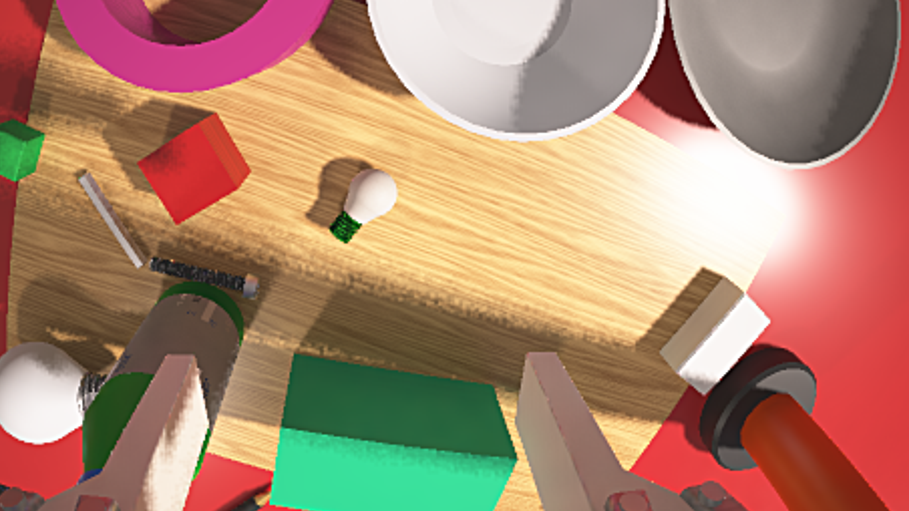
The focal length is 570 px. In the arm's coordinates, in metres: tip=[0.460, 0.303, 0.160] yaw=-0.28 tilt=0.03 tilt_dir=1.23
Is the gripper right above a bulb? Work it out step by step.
Bulb: at (365, 202)
Where the gripper would land: (359, 208)
Gap right in the picture ≈ 0.002 m
Gap up in the picture ≈ 0.004 m
Picture right, in the arm's axes = (cos(yaw), sin(yaw)) = (cos(-0.28), sin(-0.28)) = (0.961, -0.276)
Picture up, in the arm's axes = (-sin(yaw), cos(yaw)) = (0.276, 0.961)
Move = gap right · picture right + gap up · picture up = 0.002 · (0.961, -0.276) + 0.004 · (0.276, 0.961) = (0.003, 0.003) m
Target = tip + move = (0.460, 0.303) + (0.003, 0.003) = (0.463, 0.306) m
Length of the move = √(0.003² + 0.003²) = 0.004 m
Lined up (within 0.02 m)? 0.004 < 0.02, so yes
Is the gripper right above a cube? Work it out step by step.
Cube: at (196, 169)
Where the gripper would land: (359, 208)
Gap right in the picture ≈ -0.067 m
Gap up in the picture ≈ 0.022 m
Picture right, in the arm's axes = (cos(yaw), sin(yaw)) = (cos(-0.28), sin(-0.28)) = (0.961, -0.276)
Picture up, in the arm's axes = (-sin(yaw), cos(yaw)) = (0.276, 0.961)
Move = gap right · picture right + gap up · picture up = -0.067 · (0.961, -0.276) + 0.022 · (0.276, 0.961) = (-0.058, 0.040) m
Target = tip + move = (0.460, 0.303) + (-0.058, 0.040) = (0.402, 0.343) m
Length of the move = √((-0.058)² + 0.040²) = 0.070 m
Lined up (within 0.02 m)? 0.070 ≥ 0.02, so no
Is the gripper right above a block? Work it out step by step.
Block: at (391, 445)
Where the gripper would land: (359, 208)
Gap right in the picture ≈ 0.013 m
Gap up in the picture ≈ -0.095 m
Picture right, in the arm's axes = (cos(yaw), sin(yaw)) = (cos(-0.28), sin(-0.28)) = (0.961, -0.276)
Picture up, in the arm's axes = (-sin(yaw), cos(yaw)) = (0.276, 0.961)
Move = gap right · picture right + gap up · picture up = 0.013 · (0.961, -0.276) + (-0.095) · (0.276, 0.961) = (-0.014, -0.095) m
Target = tip + move = (0.460, 0.303) + (-0.014, -0.095) = (0.446, 0.208) m
Length of the move = √((-0.014)² + (-0.095)²) = 0.096 m
Lined up (within 0.02 m)? 0.096 ≥ 0.02, so no
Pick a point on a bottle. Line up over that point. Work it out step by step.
Bottle: at (165, 330)
Where the gripper would land: (359, 208)
Gap right in the picture ≈ -0.083 m
Gap up in the picture ≈ -0.041 m
Picture right, in the arm's axes = (cos(yaw), sin(yaw)) = (cos(-0.28), sin(-0.28)) = (0.961, -0.276)
Picture up, in the arm's axes = (-sin(yaw), cos(yaw)) = (0.276, 0.961)
Move = gap right · picture right + gap up · picture up = -0.083 · (0.961, -0.276) + (-0.041) · (0.276, 0.961) = (-0.091, -0.016) m
Target = tip + move = (0.460, 0.303) + (-0.091, -0.016) = (0.369, 0.287) m
Length of the move = √((-0.091)² + (-0.016)²) = 0.092 m
Lined up before the move (within 0.02 m)? 0.092 ≥ 0.02, so no
